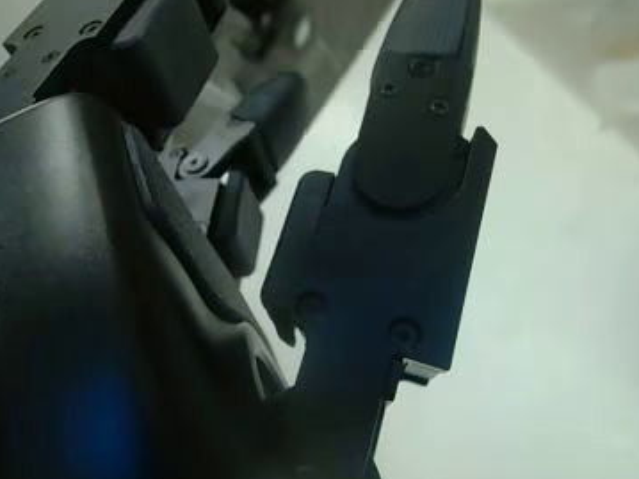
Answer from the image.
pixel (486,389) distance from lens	11.8 in.
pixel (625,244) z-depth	10.7 in.
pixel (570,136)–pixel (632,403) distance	6.4 in.
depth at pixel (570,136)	13.0 in.
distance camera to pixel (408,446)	12.7 in.
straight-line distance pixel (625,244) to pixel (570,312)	1.7 in.
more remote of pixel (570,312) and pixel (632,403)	Pixel (570,312).
